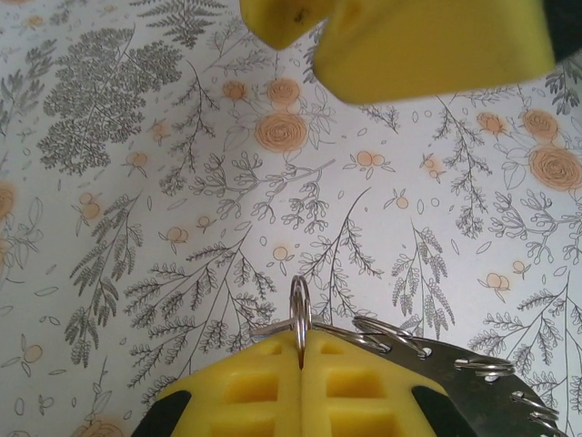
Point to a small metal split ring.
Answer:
(299, 314)

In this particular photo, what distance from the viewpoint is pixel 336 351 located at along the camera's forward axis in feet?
0.258

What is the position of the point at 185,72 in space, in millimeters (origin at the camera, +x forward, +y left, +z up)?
(292, 90, 122)

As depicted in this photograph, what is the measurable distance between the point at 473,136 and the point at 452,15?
0.800 feet

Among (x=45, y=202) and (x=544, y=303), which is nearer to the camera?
(x=544, y=303)

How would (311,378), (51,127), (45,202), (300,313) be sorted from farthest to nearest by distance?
(51,127) > (45,202) > (300,313) > (311,378)

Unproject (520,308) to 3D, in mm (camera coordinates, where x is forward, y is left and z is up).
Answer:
(209, -135, -53)

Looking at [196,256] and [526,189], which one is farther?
[526,189]

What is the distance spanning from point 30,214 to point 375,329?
23.3 centimetres

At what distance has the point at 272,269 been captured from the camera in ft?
0.715

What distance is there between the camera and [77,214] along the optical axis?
0.233 meters

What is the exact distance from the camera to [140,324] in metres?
0.202

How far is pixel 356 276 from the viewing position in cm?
21.7

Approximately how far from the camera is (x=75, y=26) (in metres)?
0.316

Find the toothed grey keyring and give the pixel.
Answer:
(496, 387)

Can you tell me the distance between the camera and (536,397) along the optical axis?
0.613 feet

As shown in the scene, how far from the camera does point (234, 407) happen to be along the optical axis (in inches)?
2.33

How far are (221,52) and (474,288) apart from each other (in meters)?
0.268

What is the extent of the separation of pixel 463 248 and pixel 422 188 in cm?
4.9
